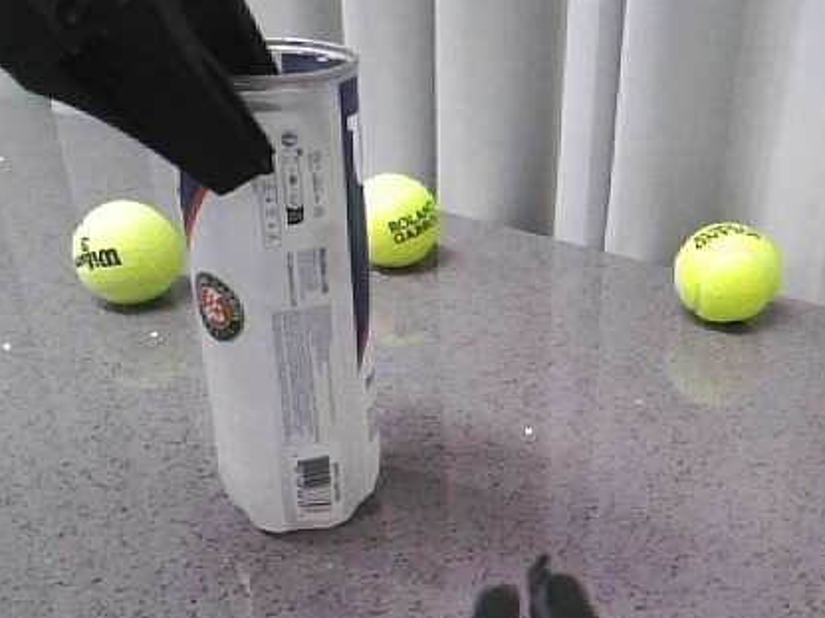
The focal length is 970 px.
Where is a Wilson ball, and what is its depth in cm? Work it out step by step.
Position in the image: (125, 250)
Edges: (95, 293), (159, 212)
Apparent size = √((159 − 95)² + (293 − 212)²) = 103 px
Actual size ≈ 6.6 cm
Depth = focal length × actual size / apparent size = 970 × 6.6 / 103 = 62.2 cm
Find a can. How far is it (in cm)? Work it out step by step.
Position in the image: (278, 252)
Edges: (193, 291), (367, 280)
Apparent size = √((367 − 193)² + (291 − 280)²) = 174 px
Actual size ≈ 7.0 cm
Depth = focal length × actual size / apparent size = 970 × 7.0 / 174 = 39.0 cm
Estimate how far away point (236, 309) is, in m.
0.39
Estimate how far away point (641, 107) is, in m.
0.70
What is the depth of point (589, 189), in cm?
75.7
